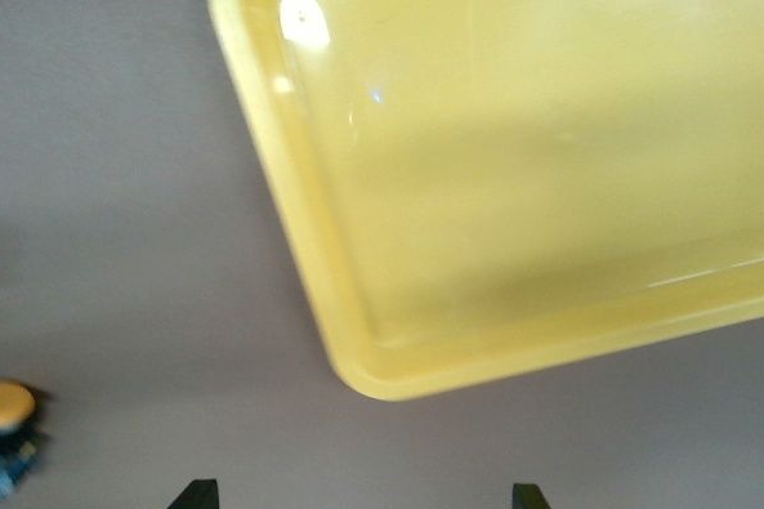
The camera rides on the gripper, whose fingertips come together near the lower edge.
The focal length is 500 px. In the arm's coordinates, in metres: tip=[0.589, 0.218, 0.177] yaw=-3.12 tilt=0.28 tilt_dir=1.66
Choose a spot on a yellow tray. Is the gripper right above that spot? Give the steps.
Yellow tray: at (521, 186)
Going straight down, the gripper lands at: (377, 300)
Error right in the picture: about 0.089 m
Error up in the picture: about 0.072 m
Picture right, in the arm's axes = (cos(yaw), sin(yaw)) = (cos(-3.12), sin(-3.12)) = (-1.000, -0.022)
Picture up, in the arm's axes = (-sin(yaw), cos(yaw)) = (0.022, -1.000)
Move = error right * picture right + error up * picture up = 0.089 * (-1.000, -0.022) + 0.072 * (0.022, -1.000) = (-0.087, -0.074) m
New position = tip + move = (0.589, 0.218) + (-0.087, -0.074) = (0.502, 0.144) m
Distance to move = sqrt((-0.087)^2 + (-0.074)^2) = 0.114 m
Lined up (within 0.02 m)? 0.114 >= 0.02, so no
